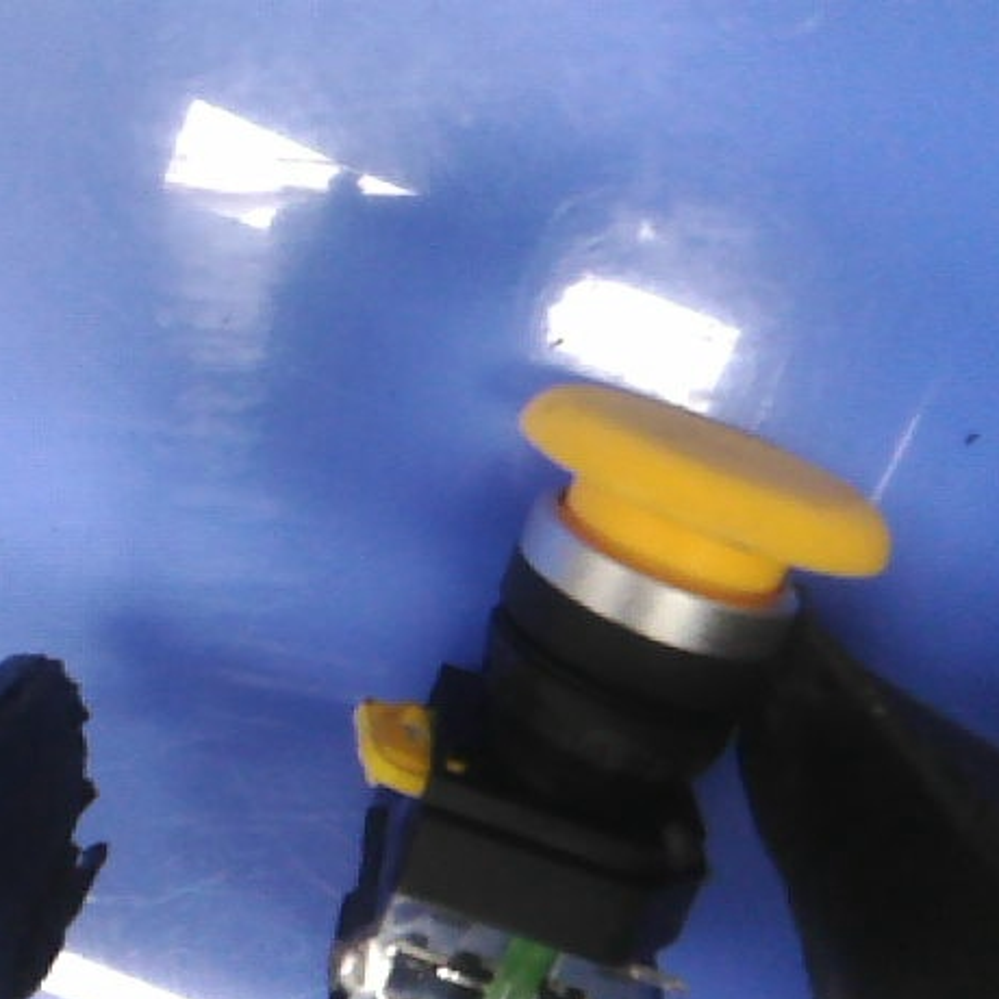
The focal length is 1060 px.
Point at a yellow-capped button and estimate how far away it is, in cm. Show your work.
Position in the image: (680, 494)
Edges: (524, 434), (873, 573)
Span in pixels = sqrt((873 - 524)**2 + (573 - 434)**2) = 376 px
True span ~ 3.7 cm
Depth = focal length * true span / span in pixels = 1060 * 3.7 / 376 = 10.4 cm
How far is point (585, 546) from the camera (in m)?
0.107
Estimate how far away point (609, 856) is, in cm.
11.2
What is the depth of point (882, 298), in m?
0.126
